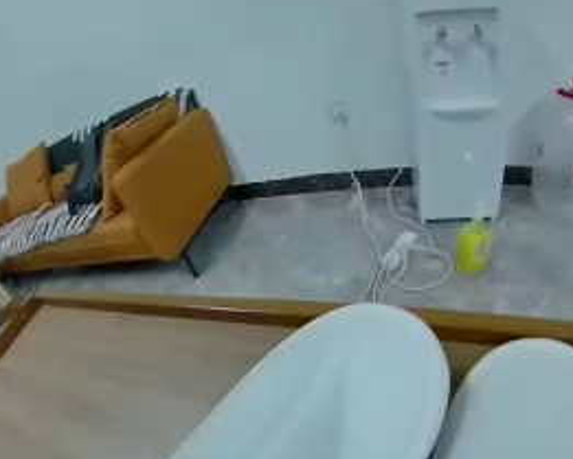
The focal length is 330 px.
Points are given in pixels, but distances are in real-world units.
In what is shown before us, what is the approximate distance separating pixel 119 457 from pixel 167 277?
1354 mm

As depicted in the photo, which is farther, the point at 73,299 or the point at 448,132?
the point at 448,132

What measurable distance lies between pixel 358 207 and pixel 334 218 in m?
0.122

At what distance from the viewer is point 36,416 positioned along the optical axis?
0.178m

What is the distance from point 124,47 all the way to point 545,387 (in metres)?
1.787

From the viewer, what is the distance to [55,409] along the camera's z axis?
0.181m

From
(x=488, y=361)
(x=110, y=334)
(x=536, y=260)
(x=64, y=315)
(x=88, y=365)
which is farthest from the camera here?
(x=536, y=260)

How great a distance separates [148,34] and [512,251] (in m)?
1.660

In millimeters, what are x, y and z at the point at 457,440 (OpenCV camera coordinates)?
(85, 92, 127)

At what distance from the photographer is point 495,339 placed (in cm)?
16.0

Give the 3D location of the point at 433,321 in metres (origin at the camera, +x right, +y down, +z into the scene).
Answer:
(0.082, 0.047, 0.172)

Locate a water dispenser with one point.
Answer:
(455, 75)

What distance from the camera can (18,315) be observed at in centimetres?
27.5

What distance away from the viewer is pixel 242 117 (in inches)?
60.71

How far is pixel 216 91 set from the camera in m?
1.482

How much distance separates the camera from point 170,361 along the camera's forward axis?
0.660 feet

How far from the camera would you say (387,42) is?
1214 mm

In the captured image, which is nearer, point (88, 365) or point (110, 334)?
point (88, 365)
